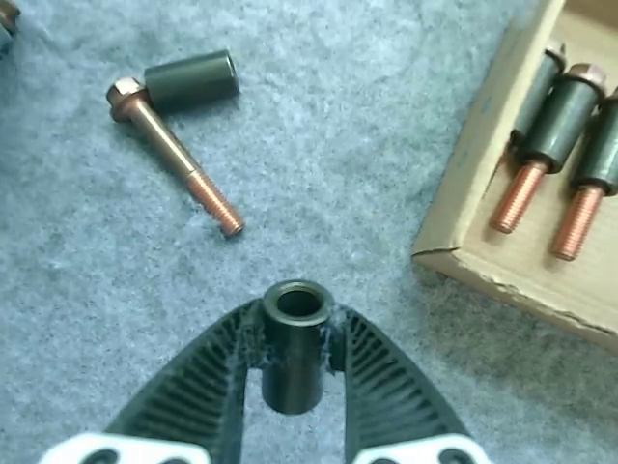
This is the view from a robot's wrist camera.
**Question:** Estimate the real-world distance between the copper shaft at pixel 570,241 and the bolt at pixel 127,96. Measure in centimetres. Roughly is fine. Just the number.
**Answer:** 18

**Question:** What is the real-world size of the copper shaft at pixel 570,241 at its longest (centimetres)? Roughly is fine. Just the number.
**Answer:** 3

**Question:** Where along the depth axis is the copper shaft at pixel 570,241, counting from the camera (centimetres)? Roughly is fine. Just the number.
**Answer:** 17

